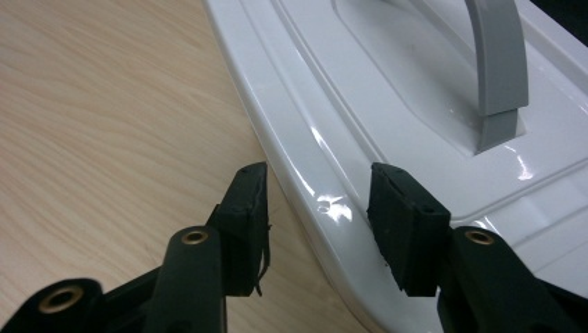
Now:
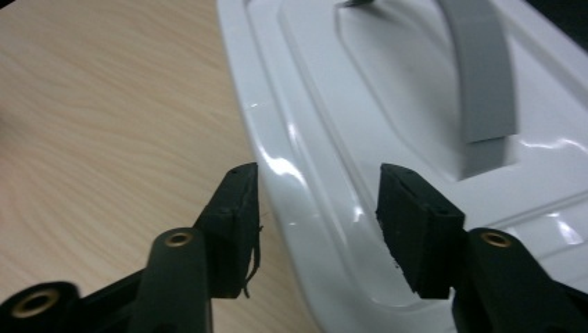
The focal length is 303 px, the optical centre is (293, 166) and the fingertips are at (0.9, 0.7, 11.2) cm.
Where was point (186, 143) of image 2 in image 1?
[163, 124]
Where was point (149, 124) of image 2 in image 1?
[122, 101]
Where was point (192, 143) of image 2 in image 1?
[169, 124]
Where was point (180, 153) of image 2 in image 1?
[156, 134]
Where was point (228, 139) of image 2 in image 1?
[208, 122]
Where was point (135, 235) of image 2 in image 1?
[103, 219]
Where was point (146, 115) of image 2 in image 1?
[119, 92]
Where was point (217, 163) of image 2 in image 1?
[195, 146]
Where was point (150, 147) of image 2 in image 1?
[123, 126]
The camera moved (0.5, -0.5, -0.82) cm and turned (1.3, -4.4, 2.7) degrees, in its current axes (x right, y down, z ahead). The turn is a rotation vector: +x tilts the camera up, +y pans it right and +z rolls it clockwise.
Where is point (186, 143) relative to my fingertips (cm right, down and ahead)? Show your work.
Same point in image 1: (163, 124)
Lens distortion: small
Without the rotation = (163, 124) rotated by (-1.3, 4.4, -2.7) degrees = (188, 138)
Shift in y = 138 - 143 = -5 px, too small to triangulate
Depth ≈ 29.5 cm
Right of the camera = (x - centre x) × depth / focal length = (186 - 293) × 29.5 / 303 = -10.4 cm
Down from the camera = (y - centre y) × depth / focal length = (143 - 166) × 29.5 / 303 = -2.2 cm
Offset = (right, down, depth) - fingertips = (-10.4, -2.2, 29.5) - (0.9, 0.7, 11.2) = (-11.3, -2.9, 18.3) cm
If I closed now, would that point be between the fingertips? no
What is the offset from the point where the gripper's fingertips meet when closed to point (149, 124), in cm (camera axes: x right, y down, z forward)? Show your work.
Same point in image 1: (122, 101)
Lens distortion: small
Without the rotation = (122, 101) rotated by (-1.3, 4.4, -2.7) degrees = (150, 118)
Shift in y = 118 - 124 = -6 px, too small to triangulate
Depth ≈ 30.8 cm
Right of the camera ≈ -14.8 cm
Down from the camera ≈ -4.3 cm
Offset = (right, down, depth) - fingertips = (-14.8, -4.3, 30.8) - (0.9, 0.7, 11.2) = (-15.7, -5.0, 19.6) cm
If I closed now, would that point be between the fingertips? no
